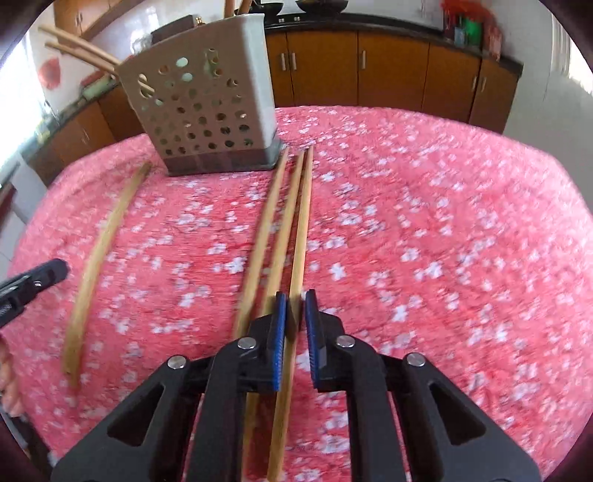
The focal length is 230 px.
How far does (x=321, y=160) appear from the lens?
0.691 ft

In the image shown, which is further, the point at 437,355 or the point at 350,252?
the point at 350,252

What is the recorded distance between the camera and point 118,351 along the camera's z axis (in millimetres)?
113

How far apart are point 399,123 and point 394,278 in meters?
0.232

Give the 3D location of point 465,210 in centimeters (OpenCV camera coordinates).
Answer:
(15.0, -2.7, 16.1)

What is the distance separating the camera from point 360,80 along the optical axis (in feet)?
3.421

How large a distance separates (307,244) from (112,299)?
16.5cm

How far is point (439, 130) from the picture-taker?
24.8 cm

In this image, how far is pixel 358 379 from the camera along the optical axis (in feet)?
0.190

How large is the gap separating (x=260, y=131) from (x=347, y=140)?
102 mm

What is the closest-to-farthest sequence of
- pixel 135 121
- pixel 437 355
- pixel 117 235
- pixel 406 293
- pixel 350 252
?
pixel 437 355 < pixel 406 293 < pixel 350 252 < pixel 117 235 < pixel 135 121

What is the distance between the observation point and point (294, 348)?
0.376 ft

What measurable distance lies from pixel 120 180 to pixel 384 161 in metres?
0.334

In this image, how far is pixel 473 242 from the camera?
0.462 ft

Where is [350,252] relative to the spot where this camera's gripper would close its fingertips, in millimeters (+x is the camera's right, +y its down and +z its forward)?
(34, -29, 19)

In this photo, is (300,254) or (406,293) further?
(300,254)

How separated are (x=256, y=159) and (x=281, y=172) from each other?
0.099 feet

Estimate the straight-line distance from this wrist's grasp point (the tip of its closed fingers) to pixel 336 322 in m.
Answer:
0.040

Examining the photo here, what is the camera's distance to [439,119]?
27.2 cm

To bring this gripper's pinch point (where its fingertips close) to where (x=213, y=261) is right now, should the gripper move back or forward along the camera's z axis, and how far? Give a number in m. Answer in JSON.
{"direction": "forward", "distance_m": 0.023}

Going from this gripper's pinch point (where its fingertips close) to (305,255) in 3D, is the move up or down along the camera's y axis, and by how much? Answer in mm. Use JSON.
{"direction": "up", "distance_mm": 27}

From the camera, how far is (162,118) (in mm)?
164

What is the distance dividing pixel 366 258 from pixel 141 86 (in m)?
0.233

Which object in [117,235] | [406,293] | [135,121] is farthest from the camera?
[135,121]

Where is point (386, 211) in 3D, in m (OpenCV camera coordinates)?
(0.069, -0.023, 0.167)

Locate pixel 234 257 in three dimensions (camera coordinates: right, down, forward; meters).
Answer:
(-0.042, 0.011, 0.152)

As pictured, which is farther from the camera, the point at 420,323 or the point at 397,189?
the point at 397,189
